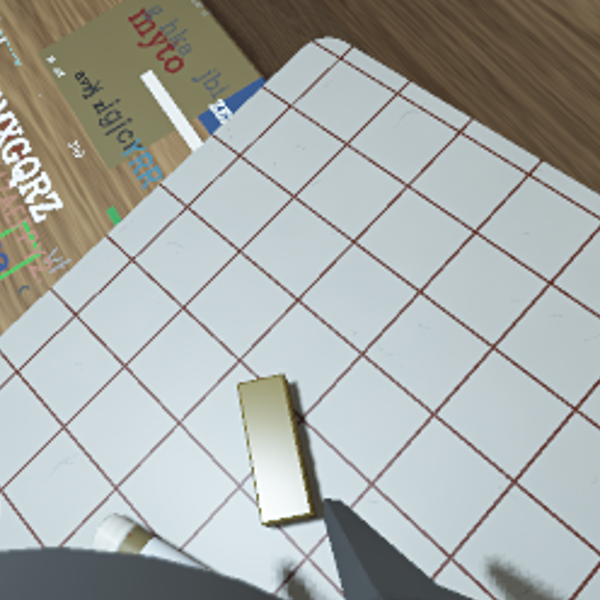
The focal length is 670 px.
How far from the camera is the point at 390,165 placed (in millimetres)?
349

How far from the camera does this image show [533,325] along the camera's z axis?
31.2cm

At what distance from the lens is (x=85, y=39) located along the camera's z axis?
0.408 metres

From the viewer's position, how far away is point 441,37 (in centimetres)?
91.0

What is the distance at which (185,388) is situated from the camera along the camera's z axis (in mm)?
318

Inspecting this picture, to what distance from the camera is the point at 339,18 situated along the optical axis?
1.159 m

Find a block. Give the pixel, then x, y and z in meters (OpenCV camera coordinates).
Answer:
(274, 451), at (-0.011, 0.063, 0.283)

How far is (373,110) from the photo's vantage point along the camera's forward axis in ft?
1.190

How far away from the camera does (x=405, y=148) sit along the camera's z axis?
13.86 inches
